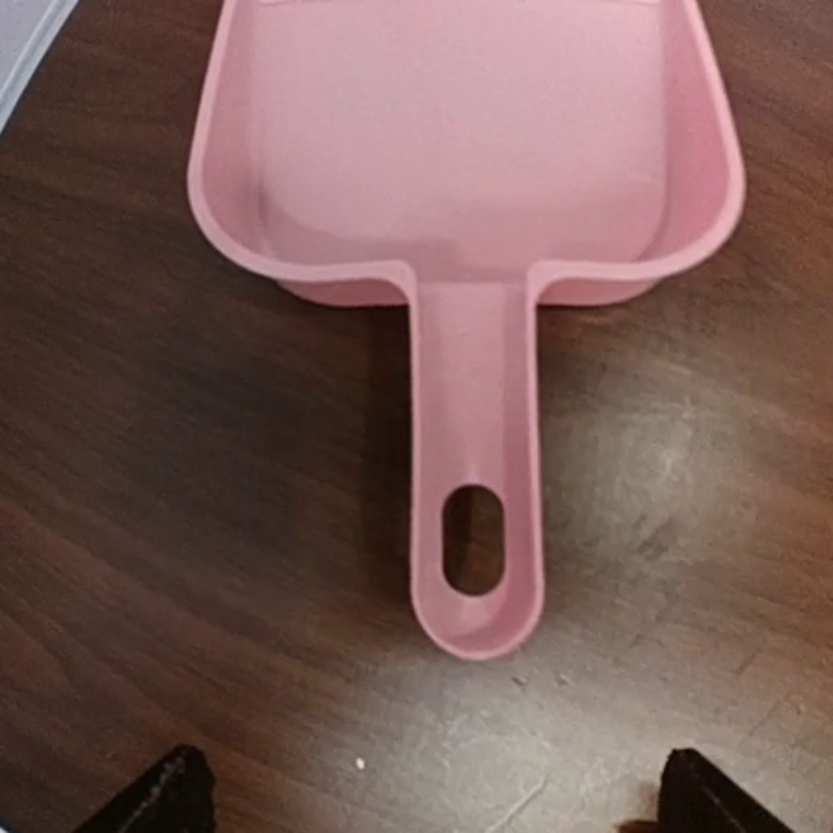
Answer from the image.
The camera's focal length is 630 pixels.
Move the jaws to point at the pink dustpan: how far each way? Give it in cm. 1.0 to the right / 9.7 up
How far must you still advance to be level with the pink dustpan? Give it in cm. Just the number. 11.9
